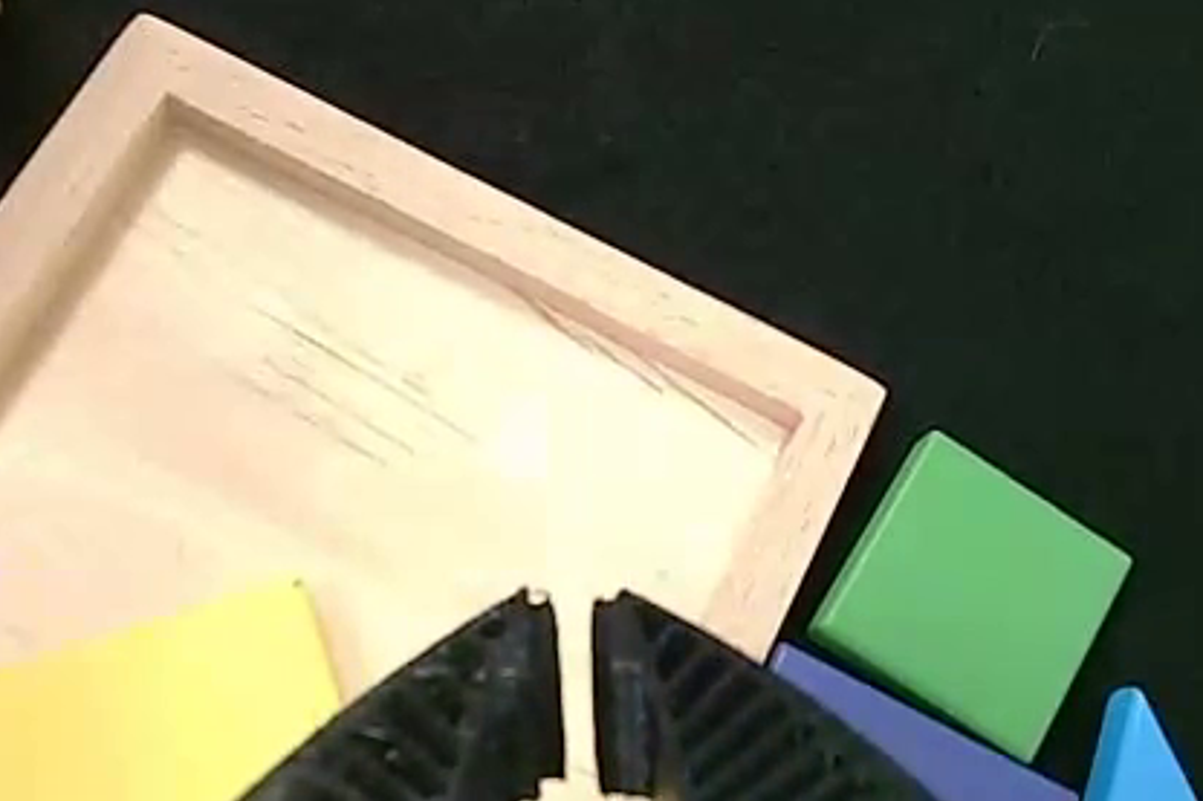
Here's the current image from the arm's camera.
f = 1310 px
Operator: If this image were shown on a transparent display and viewed from its front, is the yellow triangle to the left or right of the green square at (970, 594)?
Robot: left
Operator: For an arm entering from the right edge of the camera's view, which of the yellow triangle or the green square is first in line?
Robot: the green square
